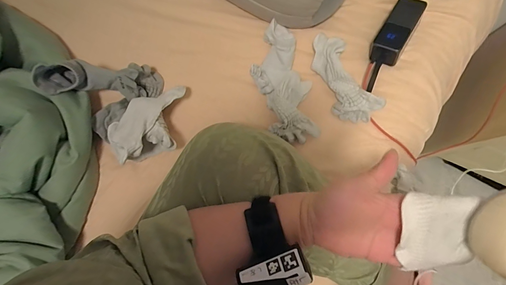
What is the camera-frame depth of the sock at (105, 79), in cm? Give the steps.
Opposite edges: (32, 76), (163, 83)
Real size across the view ≈ 24.2 cm
Size in the image = √((163 − 32)² + (83 − 76)²) = 131 px
Focal length ≈ 280 px
Distance from the camera = focal length × real size ÷ size in the image = 280 × 24.2 ÷ 131 = 51.7 cm
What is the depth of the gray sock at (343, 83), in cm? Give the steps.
Opposite edges: (313, 40), (369, 120)
Real size across the view ≈ 18.4 cm
Size in the image = √((369 − 313)² + (120 − 40)²) = 98 px
Distance from the camera = focal length × real size ÷ size in the image = 280 × 18.4 ÷ 98 = 52.6 cm
